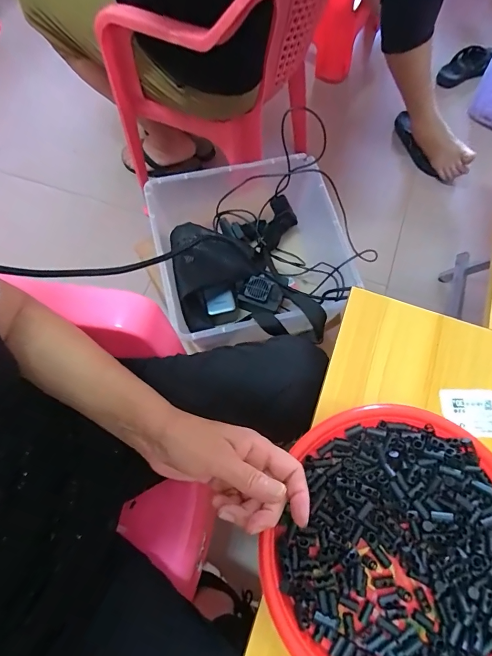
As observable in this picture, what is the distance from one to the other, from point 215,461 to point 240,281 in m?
0.445

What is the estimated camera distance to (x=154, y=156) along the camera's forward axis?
105.7 centimetres

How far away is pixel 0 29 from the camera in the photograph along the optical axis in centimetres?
131.3

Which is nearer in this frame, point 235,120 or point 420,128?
point 235,120

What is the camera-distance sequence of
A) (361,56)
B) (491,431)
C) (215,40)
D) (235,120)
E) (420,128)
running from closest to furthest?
1. (491,431)
2. (215,40)
3. (235,120)
4. (420,128)
5. (361,56)

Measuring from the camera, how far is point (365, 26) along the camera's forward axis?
120.9 cm

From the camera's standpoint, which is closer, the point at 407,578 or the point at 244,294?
the point at 407,578

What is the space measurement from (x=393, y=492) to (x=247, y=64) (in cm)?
66.2

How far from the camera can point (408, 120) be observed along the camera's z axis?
1.092 meters

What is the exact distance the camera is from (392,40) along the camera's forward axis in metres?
0.896

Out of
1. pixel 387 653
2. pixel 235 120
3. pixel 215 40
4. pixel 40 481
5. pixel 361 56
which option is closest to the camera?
pixel 387 653

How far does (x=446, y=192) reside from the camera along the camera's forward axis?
42.90 inches

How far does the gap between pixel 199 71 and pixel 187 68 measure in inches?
0.81

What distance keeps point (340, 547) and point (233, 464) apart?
0.457 ft

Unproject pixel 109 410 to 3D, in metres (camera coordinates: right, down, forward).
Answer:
(-0.118, 0.073, 0.331)

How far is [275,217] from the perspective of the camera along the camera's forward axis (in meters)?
0.751

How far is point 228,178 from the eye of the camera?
717 mm

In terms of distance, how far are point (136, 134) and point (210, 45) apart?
0.955 feet

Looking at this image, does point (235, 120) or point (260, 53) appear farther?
point (235, 120)

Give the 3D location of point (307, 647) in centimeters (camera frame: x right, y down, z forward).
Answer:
(5.0, 26.0, 28.9)

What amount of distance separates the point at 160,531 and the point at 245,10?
0.746 metres

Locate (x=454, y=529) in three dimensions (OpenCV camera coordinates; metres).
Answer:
(0.186, 0.180, 0.317)

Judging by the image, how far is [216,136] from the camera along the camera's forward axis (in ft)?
2.598
